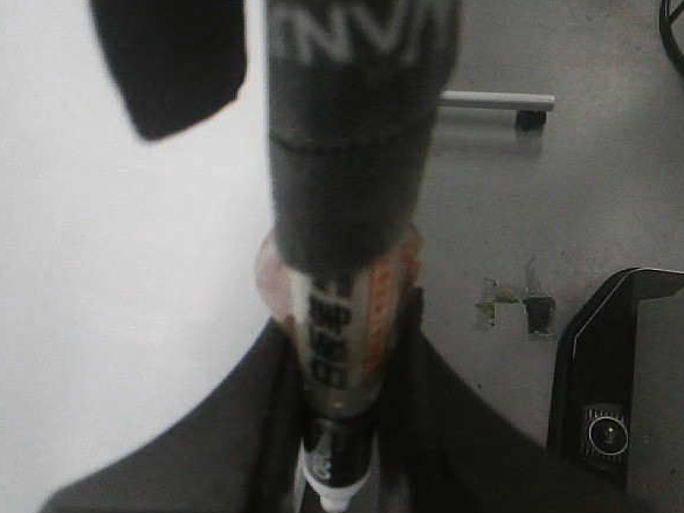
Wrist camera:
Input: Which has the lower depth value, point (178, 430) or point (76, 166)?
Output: Point (178, 430)
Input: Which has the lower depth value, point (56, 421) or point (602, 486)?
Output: Point (602, 486)
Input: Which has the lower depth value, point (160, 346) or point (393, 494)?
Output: Point (393, 494)
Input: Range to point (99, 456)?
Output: 313mm
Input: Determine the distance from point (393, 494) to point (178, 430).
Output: 32mm
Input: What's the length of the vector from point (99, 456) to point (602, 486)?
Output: 304mm
